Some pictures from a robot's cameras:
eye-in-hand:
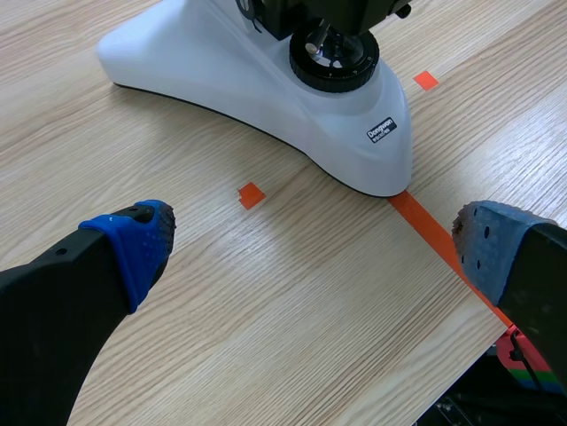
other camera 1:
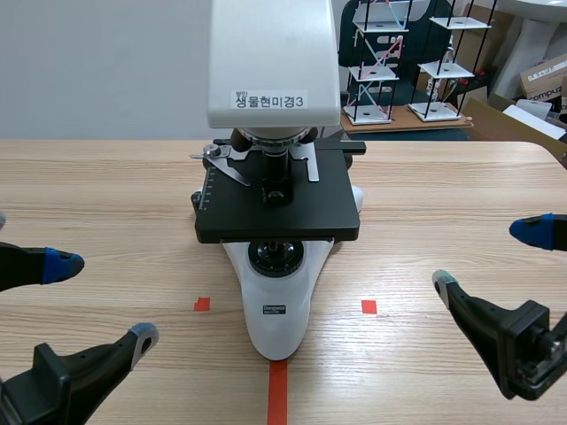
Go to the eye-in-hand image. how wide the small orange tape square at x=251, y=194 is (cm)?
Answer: 1.9 cm.
